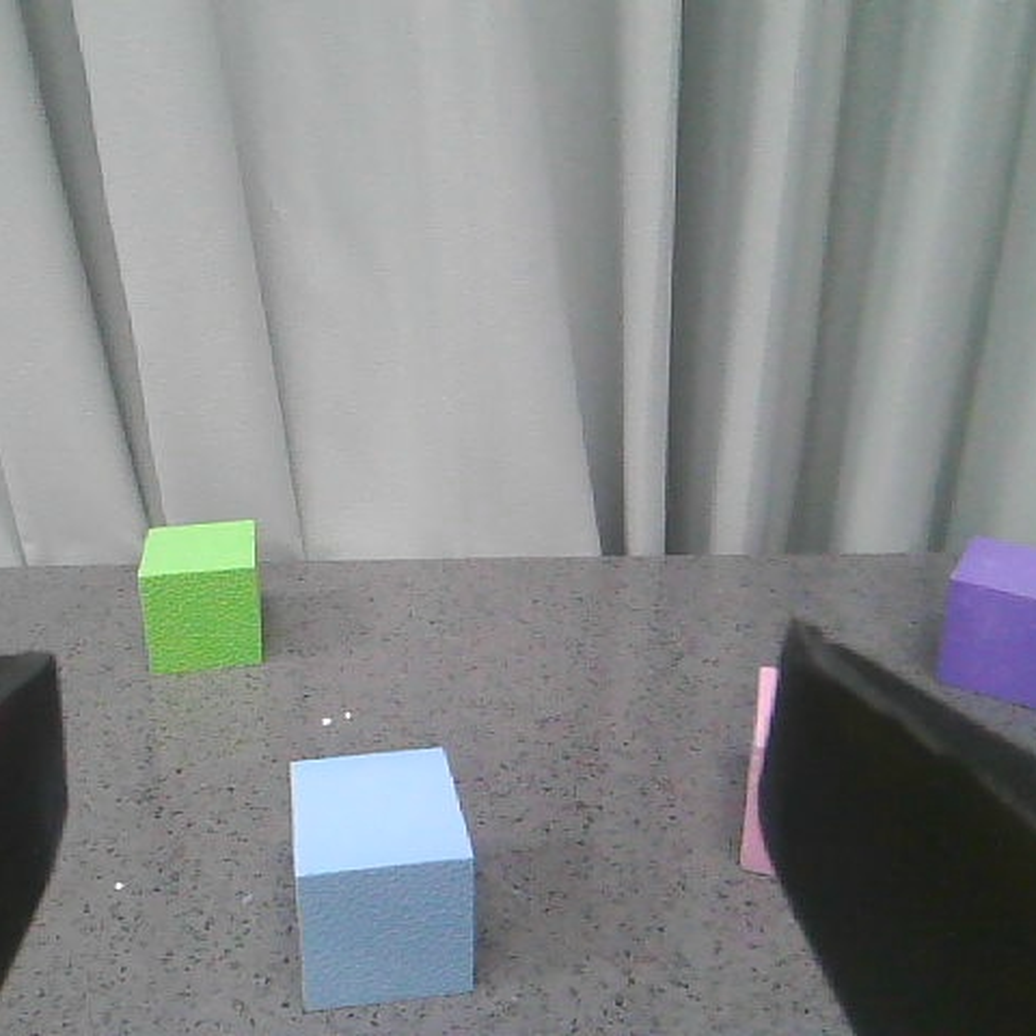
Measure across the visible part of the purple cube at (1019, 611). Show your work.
Real span ≈ 7.8 cm
Edges: (1002, 698), (1032, 550)
Span in pixels = √((1032 - 1002)² + (698 - 550)²) = 151 px
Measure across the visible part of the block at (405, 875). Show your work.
Real span ≈ 5.9 cm
Edges: (297, 883), (474, 871)
Span in pixels = √((474 - 297)² + (883 - 871)²) = 177 px
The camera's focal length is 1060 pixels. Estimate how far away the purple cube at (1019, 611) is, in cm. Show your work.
Depth = focal length · real span / span in pixels = 1060 · 7.8 / 151 = 54.8 cm
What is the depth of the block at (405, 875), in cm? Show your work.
Depth = focal length · real span / span in pixels = 1060 · 5.9 / 177 = 35.3 cm
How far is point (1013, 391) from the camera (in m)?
0.684
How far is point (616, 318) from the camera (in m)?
0.669
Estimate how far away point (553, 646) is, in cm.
59.1
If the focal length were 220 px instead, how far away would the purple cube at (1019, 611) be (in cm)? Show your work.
Depth = focal length · real span / span in pixels = 220 · 7.8 / 151 = 11.4 cm
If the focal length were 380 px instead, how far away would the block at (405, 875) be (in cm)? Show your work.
Depth = focal length · real span / span in pixels = 380 · 5.9 / 177 = 12.7 cm
